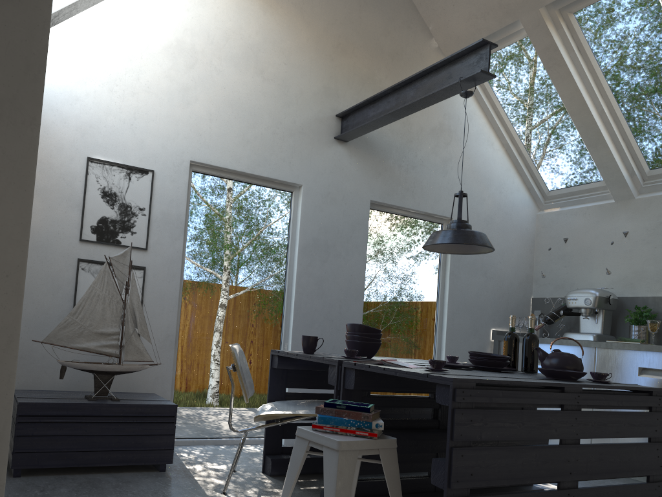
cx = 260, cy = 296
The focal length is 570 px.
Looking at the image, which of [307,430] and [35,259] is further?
[35,259]

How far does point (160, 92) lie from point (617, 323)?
439 cm

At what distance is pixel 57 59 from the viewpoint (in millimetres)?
3814

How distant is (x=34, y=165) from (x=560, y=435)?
2.47 metres

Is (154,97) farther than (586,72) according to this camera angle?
No

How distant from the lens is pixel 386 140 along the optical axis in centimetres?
507

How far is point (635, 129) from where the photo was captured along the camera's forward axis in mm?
4805

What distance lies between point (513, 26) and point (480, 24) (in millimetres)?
271

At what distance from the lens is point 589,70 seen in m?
4.70

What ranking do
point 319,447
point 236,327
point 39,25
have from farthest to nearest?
point 236,327 > point 319,447 > point 39,25

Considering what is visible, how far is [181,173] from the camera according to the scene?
4199mm

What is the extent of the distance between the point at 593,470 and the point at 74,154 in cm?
354

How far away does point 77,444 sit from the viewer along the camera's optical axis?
3.23 m

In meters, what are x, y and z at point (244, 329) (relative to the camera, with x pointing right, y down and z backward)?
(-0.14, 0.26, -4.51)

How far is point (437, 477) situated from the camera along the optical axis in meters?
2.31

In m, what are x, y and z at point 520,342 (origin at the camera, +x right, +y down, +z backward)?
(2.44, 0.42, -5.32)

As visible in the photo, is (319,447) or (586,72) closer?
(319,447)

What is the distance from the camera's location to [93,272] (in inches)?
153

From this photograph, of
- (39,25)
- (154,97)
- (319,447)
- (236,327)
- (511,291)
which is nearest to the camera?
(39,25)

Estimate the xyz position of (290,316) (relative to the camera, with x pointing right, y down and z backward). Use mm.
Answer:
(240, 159, -4647)

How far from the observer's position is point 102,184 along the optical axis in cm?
393

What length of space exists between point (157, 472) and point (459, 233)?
233 centimetres

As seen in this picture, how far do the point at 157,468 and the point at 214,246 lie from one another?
1742 millimetres
